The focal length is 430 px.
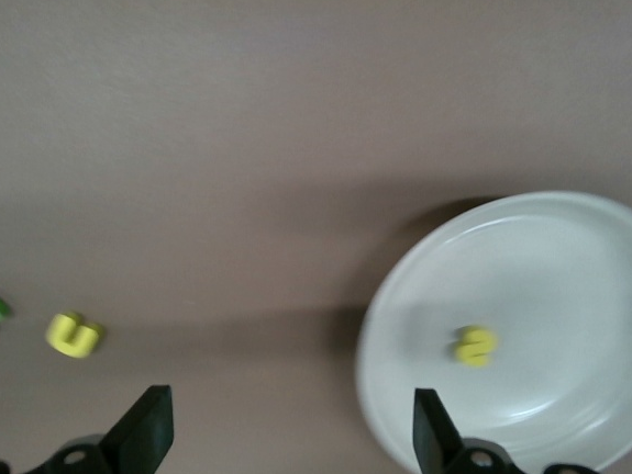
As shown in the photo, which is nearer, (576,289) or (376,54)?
(376,54)

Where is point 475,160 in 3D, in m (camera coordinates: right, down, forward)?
(0.092, -0.044, 0.244)

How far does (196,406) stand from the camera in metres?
0.280

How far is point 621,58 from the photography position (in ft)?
0.763

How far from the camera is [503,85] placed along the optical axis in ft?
0.771

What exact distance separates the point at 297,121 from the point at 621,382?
10.40 inches

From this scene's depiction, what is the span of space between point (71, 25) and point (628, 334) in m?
0.371

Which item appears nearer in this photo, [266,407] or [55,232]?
[55,232]

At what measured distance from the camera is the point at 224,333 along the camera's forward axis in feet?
0.877

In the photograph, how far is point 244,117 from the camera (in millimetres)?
238

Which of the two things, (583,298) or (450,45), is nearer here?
(450,45)

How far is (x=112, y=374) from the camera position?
0.273 metres

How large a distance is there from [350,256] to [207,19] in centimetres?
15.2

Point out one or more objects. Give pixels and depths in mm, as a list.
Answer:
- beige plate (586,255): 251 mm

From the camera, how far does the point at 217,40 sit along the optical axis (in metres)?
0.229

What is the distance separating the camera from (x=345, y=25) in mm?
228

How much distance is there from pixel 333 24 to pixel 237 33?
0.051m

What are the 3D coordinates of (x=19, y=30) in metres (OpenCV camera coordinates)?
(-0.156, -0.109, 0.226)
